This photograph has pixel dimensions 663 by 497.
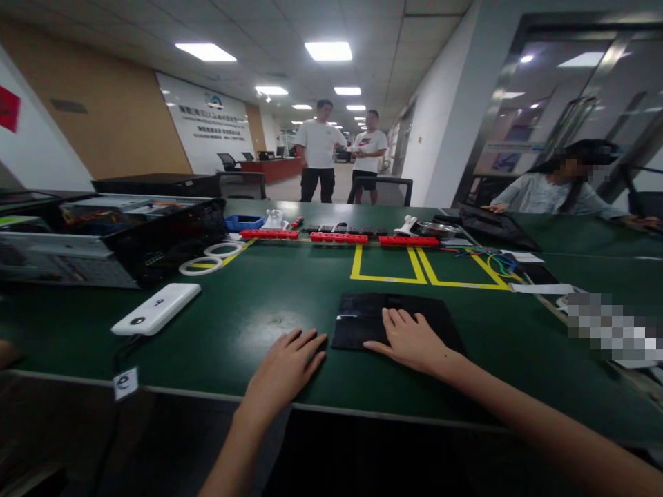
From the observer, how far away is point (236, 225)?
0.88m

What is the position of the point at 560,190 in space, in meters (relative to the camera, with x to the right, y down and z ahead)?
(1.357, -0.454, 1.227)

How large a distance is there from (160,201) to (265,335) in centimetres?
71.3

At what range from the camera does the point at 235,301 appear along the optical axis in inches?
19.33

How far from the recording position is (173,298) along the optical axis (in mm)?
460

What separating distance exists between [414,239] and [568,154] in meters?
0.96

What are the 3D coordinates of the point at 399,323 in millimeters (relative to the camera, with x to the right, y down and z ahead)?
(116, 169, 369)

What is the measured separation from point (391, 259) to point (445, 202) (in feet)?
8.11

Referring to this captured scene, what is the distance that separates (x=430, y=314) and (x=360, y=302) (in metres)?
0.14

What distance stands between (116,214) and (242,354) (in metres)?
0.69

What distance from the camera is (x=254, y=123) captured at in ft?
25.00

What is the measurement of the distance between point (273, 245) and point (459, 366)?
0.64 m

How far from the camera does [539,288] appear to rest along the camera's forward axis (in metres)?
0.50

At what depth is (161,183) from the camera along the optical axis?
114.7cm

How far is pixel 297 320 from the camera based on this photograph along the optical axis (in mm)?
432

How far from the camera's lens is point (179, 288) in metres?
0.50

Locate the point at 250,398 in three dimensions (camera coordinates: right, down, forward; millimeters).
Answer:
(-101, 250, 285)

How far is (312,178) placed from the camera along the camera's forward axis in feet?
10.12
